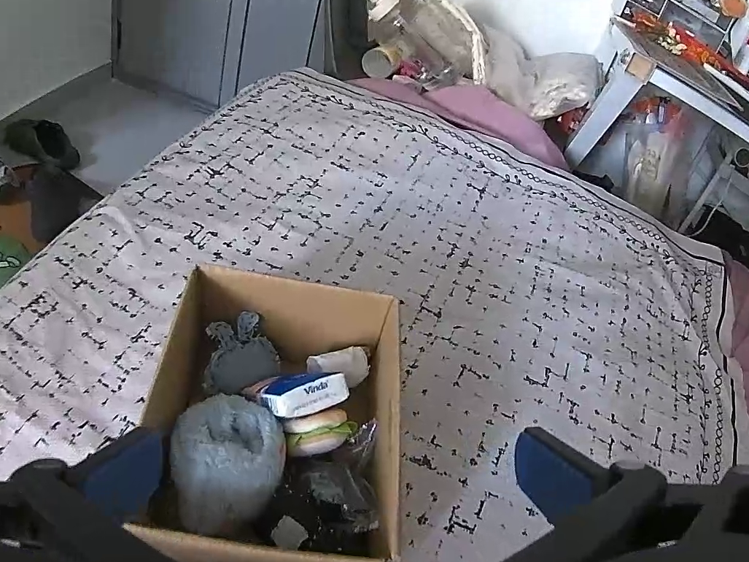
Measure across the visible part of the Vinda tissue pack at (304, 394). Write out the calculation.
Physical size ≈ 6.2 cm
Endpoints: (258, 401), (348, 388)
Size in pixels = √((348 - 258)² + (401 - 388)²) = 91 px
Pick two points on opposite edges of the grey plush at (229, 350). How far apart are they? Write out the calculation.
Physical size ≈ 5.4 cm
Endpoints: (216, 322), (247, 386)
Size in pixels = √((247 - 216)² + (386 - 322)²) = 71 px
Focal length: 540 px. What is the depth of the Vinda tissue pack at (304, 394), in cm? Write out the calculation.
Depth = focal length × physical size / size in pixels = 540 × 6.2 / 91 = 36.8 cm
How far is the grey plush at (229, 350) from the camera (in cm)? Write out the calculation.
Depth = focal length × physical size / size in pixels = 540 × 5.4 / 71 = 41.1 cm
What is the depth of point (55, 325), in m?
0.426
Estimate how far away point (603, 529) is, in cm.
7.1
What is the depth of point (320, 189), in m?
0.628
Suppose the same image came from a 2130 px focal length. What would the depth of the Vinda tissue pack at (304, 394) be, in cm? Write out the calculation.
Depth = focal length × physical size / size in pixels = 2130 × 6.2 / 91 = 145.1 cm
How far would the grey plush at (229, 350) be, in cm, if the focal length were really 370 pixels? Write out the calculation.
Depth = focal length × physical size / size in pixels = 370 × 5.4 / 71 = 28.1 cm
